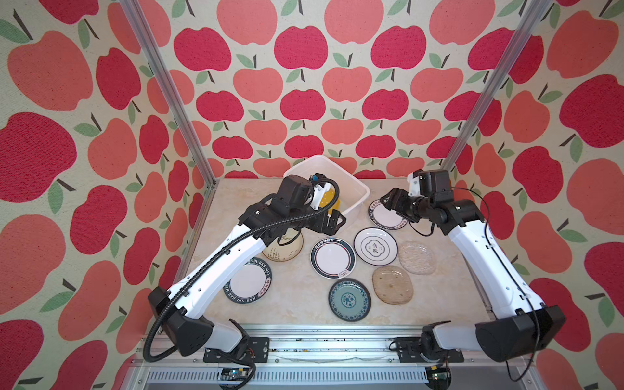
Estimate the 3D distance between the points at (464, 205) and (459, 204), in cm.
1.0
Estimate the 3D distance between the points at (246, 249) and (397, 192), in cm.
46.0
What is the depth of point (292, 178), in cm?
52.7
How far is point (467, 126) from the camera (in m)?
1.003
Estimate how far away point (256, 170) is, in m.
1.223
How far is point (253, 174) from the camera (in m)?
1.240
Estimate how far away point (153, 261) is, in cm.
82.5
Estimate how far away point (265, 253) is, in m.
0.952
